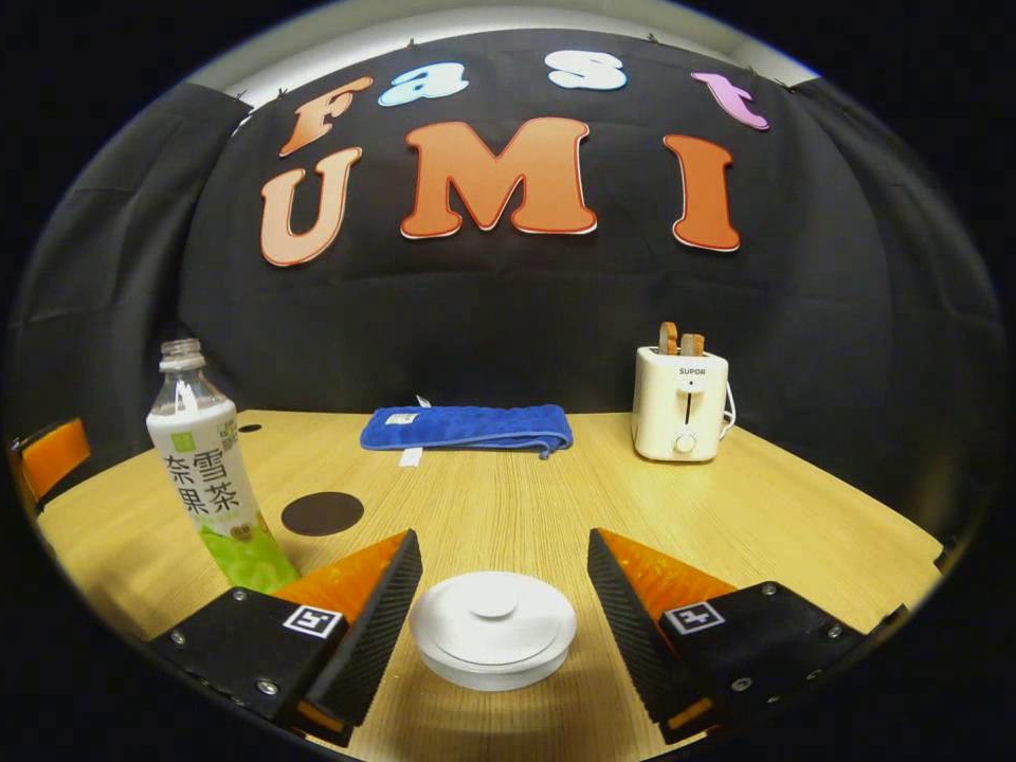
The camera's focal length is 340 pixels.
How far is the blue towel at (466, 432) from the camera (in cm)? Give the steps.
True size: about 35.4 cm
Opposite edges: (361, 434), (569, 431)
Apparent size = sqrt((569 - 361)^2 + (434 - 431)^2) = 208 px
Distance = focal length * true size / apparent size = 340 * 35.4 / 208 = 57.9 cm
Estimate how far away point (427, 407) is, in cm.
65.1
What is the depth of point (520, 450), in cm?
53.2
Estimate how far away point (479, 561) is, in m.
0.253
